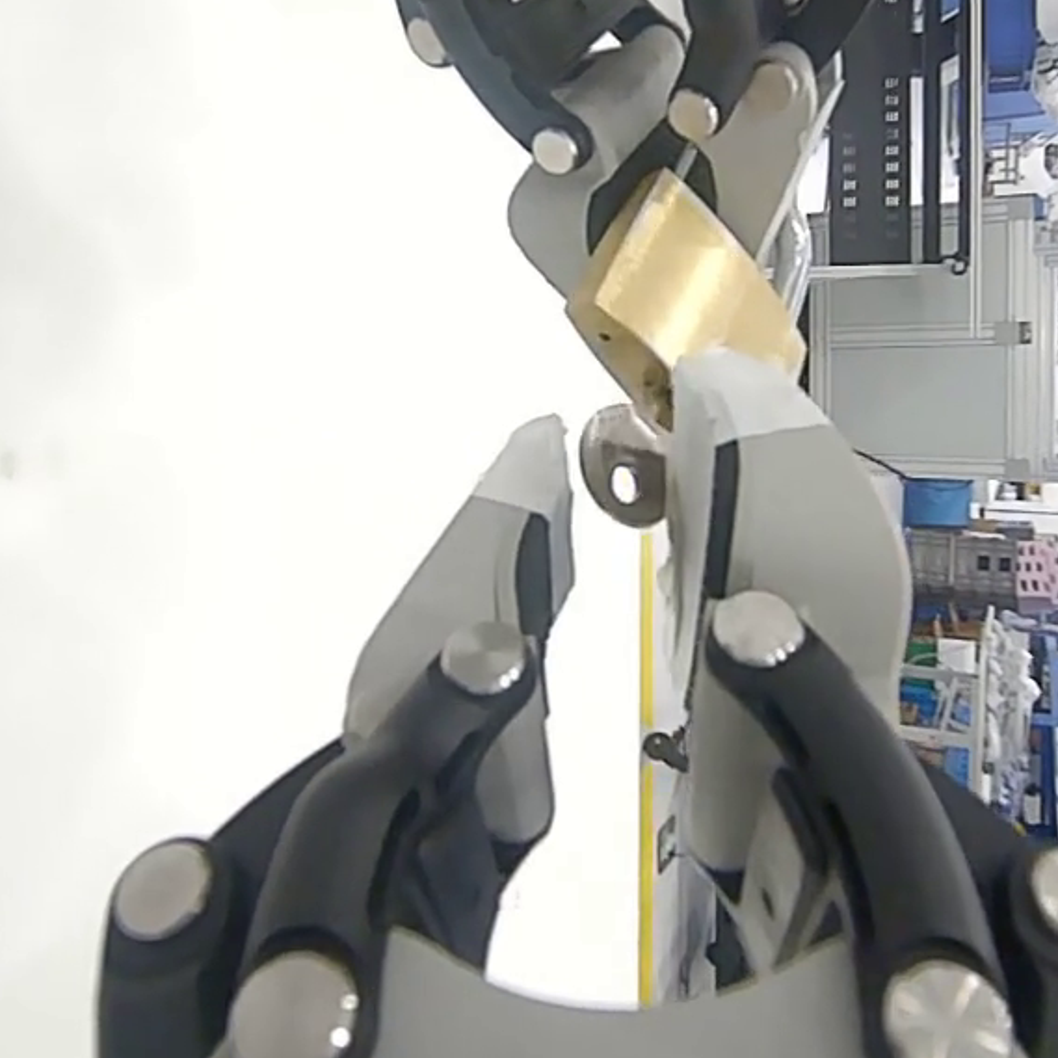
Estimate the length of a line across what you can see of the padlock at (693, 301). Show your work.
Real size ≈ 3.2 cm
Edges: (610, 371), (749, 255)
Size in the image = √((749 - 610)² + (371 - 255)²) = 181 px
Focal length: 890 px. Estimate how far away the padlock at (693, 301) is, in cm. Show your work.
Distance from the camera = focal length · real size / size in the image = 890 · 3.2 / 181 = 15.7 cm
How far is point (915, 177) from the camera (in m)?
2.653
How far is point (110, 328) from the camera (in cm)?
26.0
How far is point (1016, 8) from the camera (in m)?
2.457
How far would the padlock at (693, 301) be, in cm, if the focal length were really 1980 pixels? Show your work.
Distance from the camera = focal length · real size / size in the image = 1980 · 3.2 / 181 = 35.0 cm
